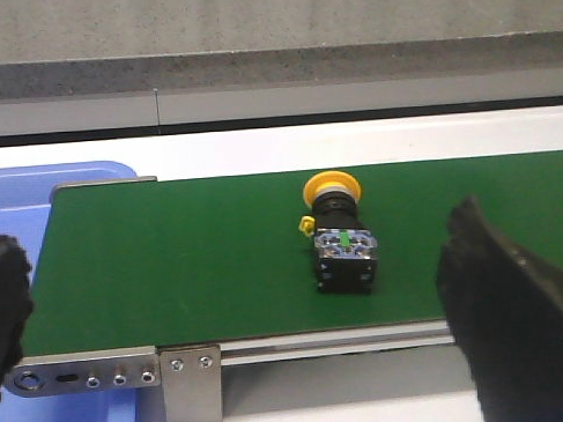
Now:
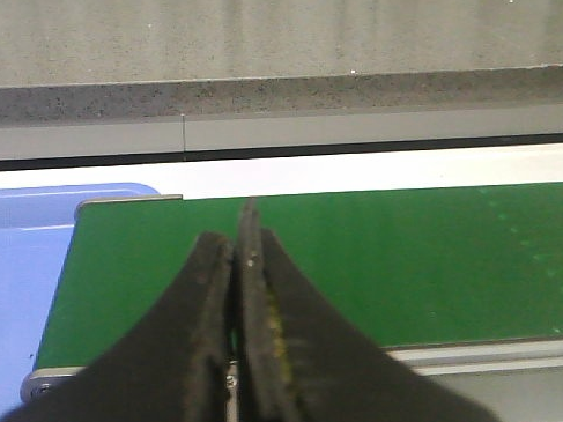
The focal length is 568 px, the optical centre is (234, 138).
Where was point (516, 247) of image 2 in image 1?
hidden
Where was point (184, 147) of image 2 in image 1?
[158, 121]
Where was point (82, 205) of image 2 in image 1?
[57, 189]
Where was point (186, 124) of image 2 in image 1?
[159, 98]
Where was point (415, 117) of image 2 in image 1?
[386, 86]
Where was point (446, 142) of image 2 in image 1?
[416, 110]
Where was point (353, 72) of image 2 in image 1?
[324, 43]
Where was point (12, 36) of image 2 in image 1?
out of view
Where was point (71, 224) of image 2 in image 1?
[49, 205]
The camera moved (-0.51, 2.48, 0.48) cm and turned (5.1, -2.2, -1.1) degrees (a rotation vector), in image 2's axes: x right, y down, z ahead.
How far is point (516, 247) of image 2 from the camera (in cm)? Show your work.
In image 1: hidden, so can't triangulate
Depth ≈ 37.8 cm
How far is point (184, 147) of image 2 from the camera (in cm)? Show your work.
In image 1: (158, 121)
Lens distortion: small
Without the rotation = (158, 121) rotated by (-5.1, 2.2, 1.1) degrees = (180, 170)
Parallax in y = 170 - 147 = 23 px
Pixels from centre = 170 - 138 = 32 px
Depth = (focal length · move down - pixels from centre · move ahead) / parallax = (568 · 2.48 - 32 · 0.48) / 23 = (1408.64 - 15.36) / 23 = 1393.28 / 23 = 60.6 cm
